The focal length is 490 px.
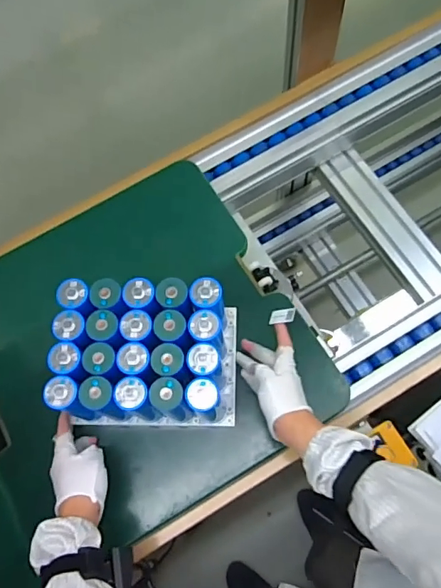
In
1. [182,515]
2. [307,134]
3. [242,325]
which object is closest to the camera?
[182,515]

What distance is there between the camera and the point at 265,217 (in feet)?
4.180

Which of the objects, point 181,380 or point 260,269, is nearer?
point 181,380

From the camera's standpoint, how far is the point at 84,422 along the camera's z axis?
0.690 metres

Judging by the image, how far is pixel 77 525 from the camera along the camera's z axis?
53.2 centimetres

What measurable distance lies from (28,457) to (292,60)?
2.599 ft

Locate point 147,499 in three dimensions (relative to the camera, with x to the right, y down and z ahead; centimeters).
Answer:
(-10.7, 30.5, 69.6)

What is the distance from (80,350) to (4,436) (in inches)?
9.17

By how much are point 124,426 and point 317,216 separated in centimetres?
83.1

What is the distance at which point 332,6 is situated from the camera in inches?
31.73

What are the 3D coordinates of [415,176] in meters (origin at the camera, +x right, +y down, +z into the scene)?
(0.532, -0.312, 1.359)

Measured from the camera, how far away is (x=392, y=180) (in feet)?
4.398

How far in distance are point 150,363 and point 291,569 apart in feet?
3.264

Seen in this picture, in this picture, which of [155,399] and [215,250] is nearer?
[155,399]

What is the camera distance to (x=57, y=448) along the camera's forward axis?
0.629 m

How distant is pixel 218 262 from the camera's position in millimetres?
799

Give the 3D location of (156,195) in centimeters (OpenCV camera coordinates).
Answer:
(-11.1, -16.4, 85.3)

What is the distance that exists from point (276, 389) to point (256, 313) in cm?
18.7

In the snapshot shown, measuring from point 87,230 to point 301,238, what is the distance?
0.673 m

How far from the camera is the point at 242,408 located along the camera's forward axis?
0.711m

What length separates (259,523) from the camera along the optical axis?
1.366 metres

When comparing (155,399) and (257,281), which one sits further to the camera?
(257,281)

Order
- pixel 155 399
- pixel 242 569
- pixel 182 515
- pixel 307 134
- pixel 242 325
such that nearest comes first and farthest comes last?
pixel 155 399, pixel 182 515, pixel 242 325, pixel 307 134, pixel 242 569
